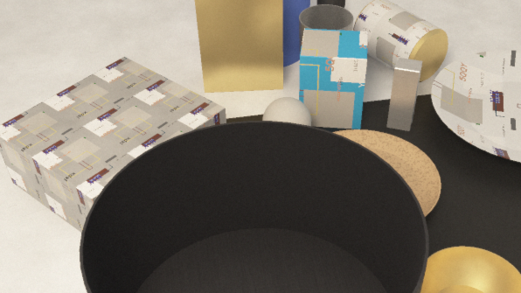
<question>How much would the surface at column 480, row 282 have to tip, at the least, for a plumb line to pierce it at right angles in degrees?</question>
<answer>approximately 51 degrees</answer>
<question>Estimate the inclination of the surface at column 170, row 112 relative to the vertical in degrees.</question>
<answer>approximately 90 degrees</answer>
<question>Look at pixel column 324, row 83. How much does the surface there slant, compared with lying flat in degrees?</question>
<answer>approximately 90 degrees</answer>
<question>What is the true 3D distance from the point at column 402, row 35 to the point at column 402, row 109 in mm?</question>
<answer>approximately 116 mm</answer>
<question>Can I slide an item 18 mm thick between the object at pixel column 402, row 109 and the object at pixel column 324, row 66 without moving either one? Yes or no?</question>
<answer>yes</answer>
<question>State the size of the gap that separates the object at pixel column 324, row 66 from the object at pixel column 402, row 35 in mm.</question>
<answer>approximately 58 mm</answer>
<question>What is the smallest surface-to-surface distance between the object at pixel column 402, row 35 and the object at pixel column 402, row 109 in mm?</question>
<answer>approximately 61 mm</answer>
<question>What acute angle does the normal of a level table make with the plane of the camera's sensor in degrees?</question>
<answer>approximately 39 degrees</answer>
